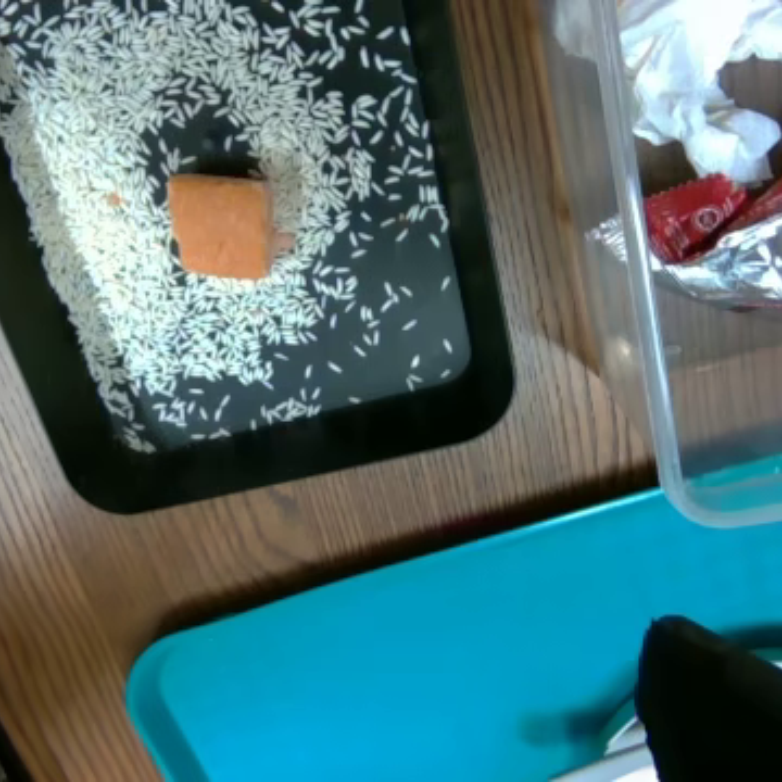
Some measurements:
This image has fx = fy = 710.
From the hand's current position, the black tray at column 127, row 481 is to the left.
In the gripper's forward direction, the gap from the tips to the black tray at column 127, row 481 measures 195 mm.
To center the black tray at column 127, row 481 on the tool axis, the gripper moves 80 mm to the left and 102 mm down.
